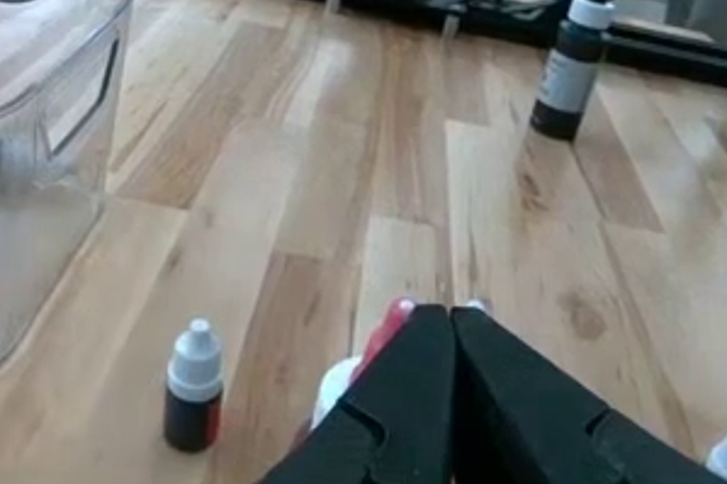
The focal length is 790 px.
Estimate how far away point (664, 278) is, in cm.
42.8
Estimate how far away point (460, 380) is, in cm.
8.5
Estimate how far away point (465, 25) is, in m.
0.724
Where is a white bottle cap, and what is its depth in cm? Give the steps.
Location: (195, 373)
Edges: (195, 319), (195, 400)
Apparent size = 400 - 319 = 81 px
True size ~ 2.7 cm
Depth = focal length * true size / apparent size = 790 * 2.7 / 81 = 26.3 cm
